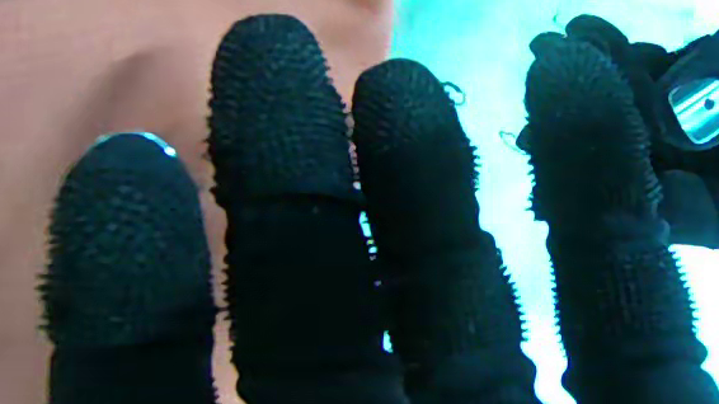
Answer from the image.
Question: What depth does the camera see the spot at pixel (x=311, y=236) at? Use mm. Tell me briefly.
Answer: From the viewpoint of this photo, the spot at pixel (x=311, y=236) is 95 mm away.

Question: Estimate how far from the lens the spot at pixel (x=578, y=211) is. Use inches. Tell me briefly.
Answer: The camera sees the spot at pixel (x=578, y=211) at a depth of 4.0 in.

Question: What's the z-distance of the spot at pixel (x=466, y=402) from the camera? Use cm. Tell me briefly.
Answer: The range from the camera to the spot at pixel (x=466, y=402) is 9.3 cm.

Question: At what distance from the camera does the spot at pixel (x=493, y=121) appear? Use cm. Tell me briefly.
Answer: The camera sees the spot at pixel (x=493, y=121) at a depth of 42.5 cm.

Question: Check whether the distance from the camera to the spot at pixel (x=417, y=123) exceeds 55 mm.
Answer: Yep.

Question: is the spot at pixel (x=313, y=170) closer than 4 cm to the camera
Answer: Nope.

